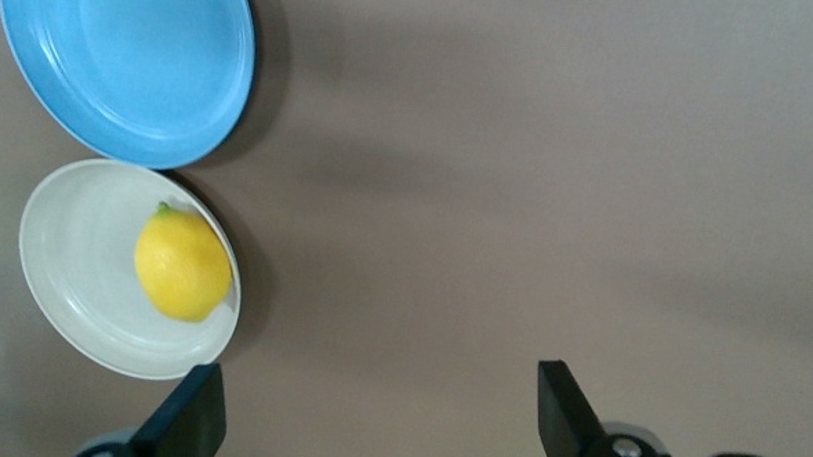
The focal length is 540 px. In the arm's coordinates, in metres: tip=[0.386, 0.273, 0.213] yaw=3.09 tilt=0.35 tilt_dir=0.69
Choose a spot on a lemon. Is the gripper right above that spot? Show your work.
Lemon: pixel (182, 263)
Where the gripper would land: (480, 158)
Offset right in the picture ≈ -0.203 m
Offset up in the picture ≈ -0.077 m
Picture right, in the arm's axes = (cos(yaw), sin(yaw)) = (cos(3.09), sin(3.09)) = (-0.999, 0.052)
Picture up, in the arm's axes = (-sin(yaw), cos(yaw)) = (-0.052, -0.999)
Move = offset right · picture right + offset up · picture up = -0.203 · (-0.999, 0.052) + (-0.077) · (-0.052, -0.999) = (0.207, 0.066) m
Goal = tip + move = (0.386, 0.273) + (0.207, 0.066) = (0.593, 0.339) m
Length of the move = √(0.207² + 0.066²) = 0.217 m
Lined up (within 0.02 m)? 0.217 ≥ 0.02, so no
